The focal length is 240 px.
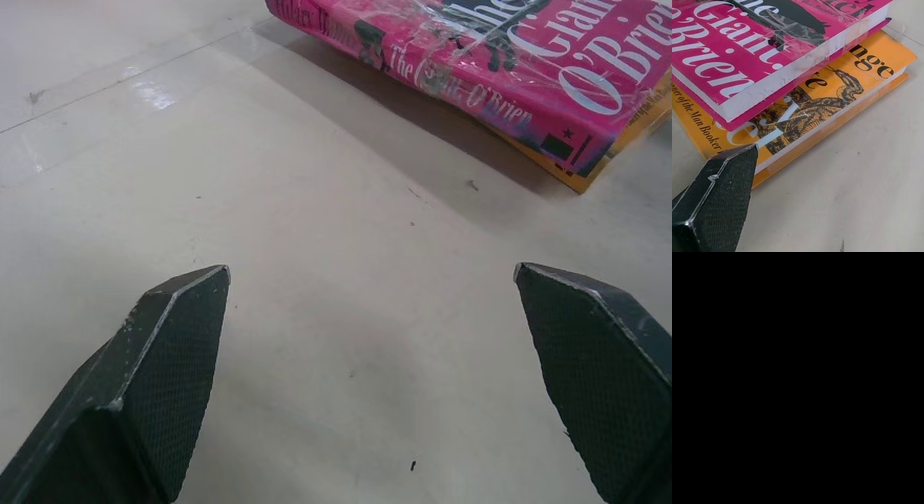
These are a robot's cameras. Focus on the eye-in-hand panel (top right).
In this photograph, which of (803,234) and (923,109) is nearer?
(803,234)

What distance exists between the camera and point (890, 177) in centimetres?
21.5

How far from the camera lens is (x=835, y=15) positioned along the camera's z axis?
0.235 meters

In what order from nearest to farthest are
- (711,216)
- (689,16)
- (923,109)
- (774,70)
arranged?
(711,216) → (774,70) → (689,16) → (923,109)

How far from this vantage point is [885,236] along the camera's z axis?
18.8 cm

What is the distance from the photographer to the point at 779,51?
0.642ft

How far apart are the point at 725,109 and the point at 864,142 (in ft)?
0.438

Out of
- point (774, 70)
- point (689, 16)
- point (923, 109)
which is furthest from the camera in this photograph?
point (923, 109)

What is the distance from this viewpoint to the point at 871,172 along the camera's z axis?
0.711 ft

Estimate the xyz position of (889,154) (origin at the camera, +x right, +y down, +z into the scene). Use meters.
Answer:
(0.089, 0.028, 0.228)

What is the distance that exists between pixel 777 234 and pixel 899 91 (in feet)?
0.657

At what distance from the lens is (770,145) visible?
188 millimetres

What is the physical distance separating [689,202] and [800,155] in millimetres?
160

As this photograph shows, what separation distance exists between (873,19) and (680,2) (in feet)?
0.637

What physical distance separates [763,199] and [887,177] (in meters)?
0.111

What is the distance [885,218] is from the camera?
195mm

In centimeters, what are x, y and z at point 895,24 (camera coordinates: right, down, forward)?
(14.3, -14.9, 34.0)

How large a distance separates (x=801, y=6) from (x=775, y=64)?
3.73 inches

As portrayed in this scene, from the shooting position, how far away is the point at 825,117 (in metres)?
0.207

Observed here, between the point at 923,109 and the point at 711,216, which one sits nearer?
the point at 711,216

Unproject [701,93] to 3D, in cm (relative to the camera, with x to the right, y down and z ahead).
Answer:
(-6.6, -2.2, 17.1)

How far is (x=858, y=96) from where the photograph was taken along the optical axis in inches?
8.81
